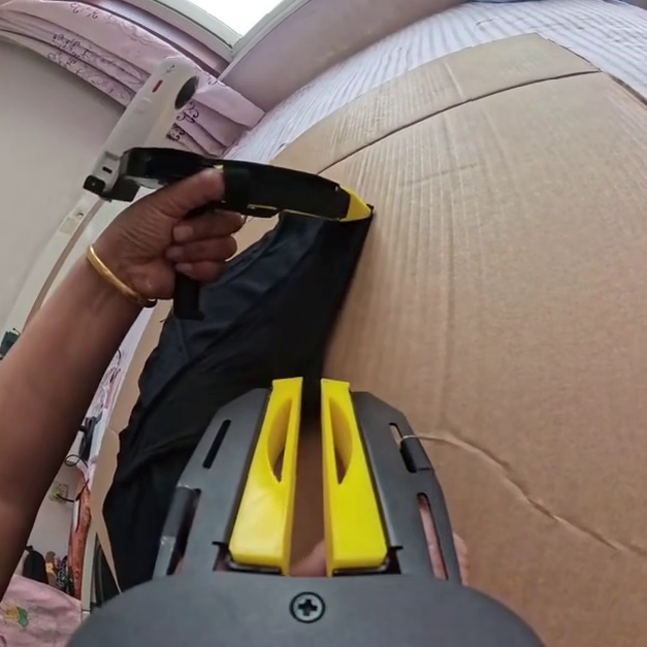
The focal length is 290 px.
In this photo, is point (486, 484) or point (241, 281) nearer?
point (486, 484)

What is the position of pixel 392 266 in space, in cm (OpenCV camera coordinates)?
(7.7, -6.5, 32.2)

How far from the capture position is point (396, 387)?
0.242 metres

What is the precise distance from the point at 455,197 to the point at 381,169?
18.6 centimetres

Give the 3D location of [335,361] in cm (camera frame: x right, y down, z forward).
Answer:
(1.3, 4.0, 30.4)

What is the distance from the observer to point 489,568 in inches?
4.76

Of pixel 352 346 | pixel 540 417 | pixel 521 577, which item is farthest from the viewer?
pixel 352 346

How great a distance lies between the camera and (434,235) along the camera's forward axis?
0.305 meters

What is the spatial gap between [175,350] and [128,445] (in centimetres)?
28.4

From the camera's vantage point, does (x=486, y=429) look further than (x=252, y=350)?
No

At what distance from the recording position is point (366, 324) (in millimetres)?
303

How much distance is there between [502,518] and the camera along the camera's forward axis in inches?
5.34

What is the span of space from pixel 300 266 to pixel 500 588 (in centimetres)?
41.0

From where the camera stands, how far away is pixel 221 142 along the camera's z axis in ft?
7.628

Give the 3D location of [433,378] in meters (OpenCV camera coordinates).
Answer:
(0.090, 0.041, 0.224)

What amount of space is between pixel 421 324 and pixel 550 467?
0.521 feet

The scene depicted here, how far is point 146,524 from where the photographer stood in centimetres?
40.1

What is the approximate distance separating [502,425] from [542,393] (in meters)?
0.036

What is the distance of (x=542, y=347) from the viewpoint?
178mm

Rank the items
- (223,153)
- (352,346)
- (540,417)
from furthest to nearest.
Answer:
(223,153), (352,346), (540,417)

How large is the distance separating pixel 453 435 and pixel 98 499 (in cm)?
115.3

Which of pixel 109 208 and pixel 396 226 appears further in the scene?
pixel 109 208

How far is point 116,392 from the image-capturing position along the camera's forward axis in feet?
3.824
